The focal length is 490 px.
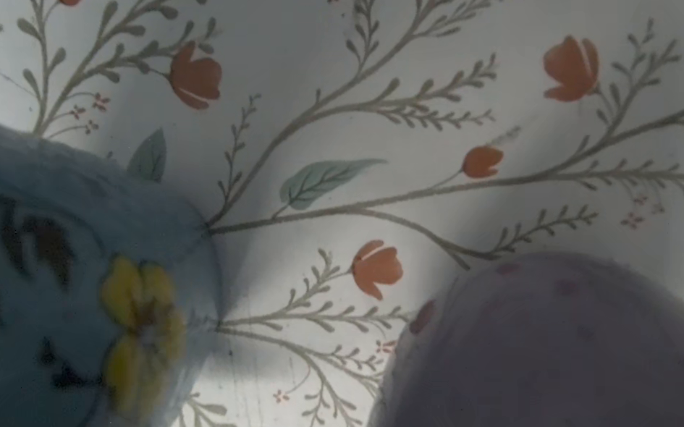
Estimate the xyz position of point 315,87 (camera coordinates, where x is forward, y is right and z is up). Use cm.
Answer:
(14.4, -0.7, 3.3)

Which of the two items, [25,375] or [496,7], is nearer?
[25,375]

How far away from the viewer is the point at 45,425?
5.5 cm

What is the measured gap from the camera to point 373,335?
0.146m

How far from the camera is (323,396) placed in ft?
0.490

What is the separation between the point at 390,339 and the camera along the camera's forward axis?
0.146m

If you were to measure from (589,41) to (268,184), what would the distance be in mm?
97

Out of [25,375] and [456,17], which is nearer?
[25,375]

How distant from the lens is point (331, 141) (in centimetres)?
14.4

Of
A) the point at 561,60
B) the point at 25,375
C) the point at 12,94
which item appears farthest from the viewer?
the point at 12,94

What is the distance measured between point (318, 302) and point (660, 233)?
10.0 cm

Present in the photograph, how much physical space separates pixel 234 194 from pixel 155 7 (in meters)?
0.054

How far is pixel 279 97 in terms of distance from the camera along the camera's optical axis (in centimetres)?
14.5

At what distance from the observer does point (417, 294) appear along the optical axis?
144mm

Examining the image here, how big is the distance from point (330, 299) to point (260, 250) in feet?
0.083

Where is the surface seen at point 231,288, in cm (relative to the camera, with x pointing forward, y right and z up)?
(15.1, -3.4, -2.2)

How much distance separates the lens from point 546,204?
0.450 ft
